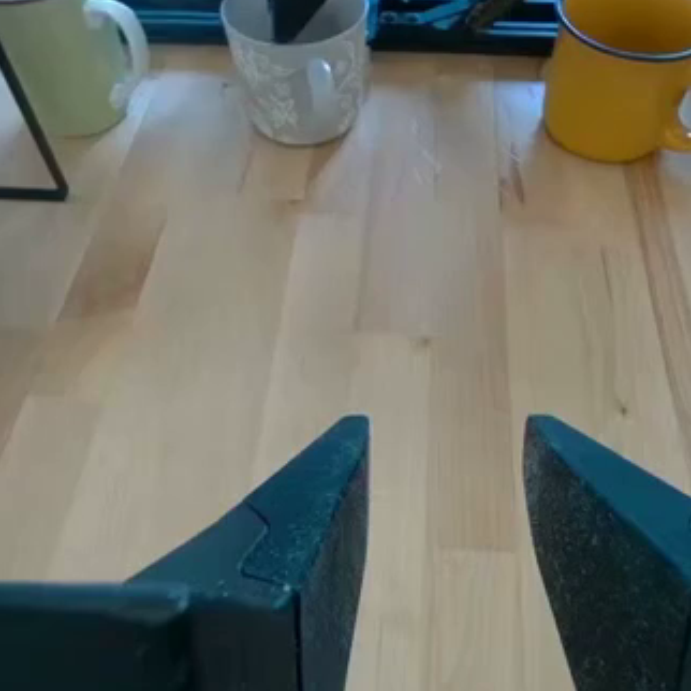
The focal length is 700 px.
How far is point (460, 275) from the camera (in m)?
0.465
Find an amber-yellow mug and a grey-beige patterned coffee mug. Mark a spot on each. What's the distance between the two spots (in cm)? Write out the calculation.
Amber-yellow mug: pixel (638, 22), depth ≈ 51.4 cm
Grey-beige patterned coffee mug: pixel (303, 78), depth ≈ 48.9 cm
Difference across the image ≈ 25.2 cm
Depth difference = 51.4 − 48.9 = 2.5 cm
Distance = √(difference across the image² + depth difference²) = √(25.2² + 2.5²) = 25.3 cm
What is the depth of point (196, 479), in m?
0.380
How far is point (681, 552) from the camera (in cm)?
6.4
